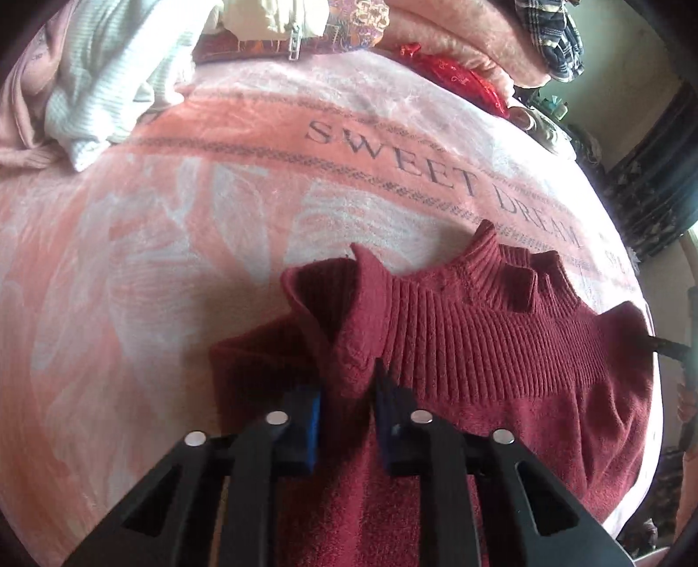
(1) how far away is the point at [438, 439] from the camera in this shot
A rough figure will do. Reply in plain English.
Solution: The distance between the lens and the point at [438, 439] is 0.06 m.
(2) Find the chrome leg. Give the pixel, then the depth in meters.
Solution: I can't answer that: there isn't a chrome leg in the photo.
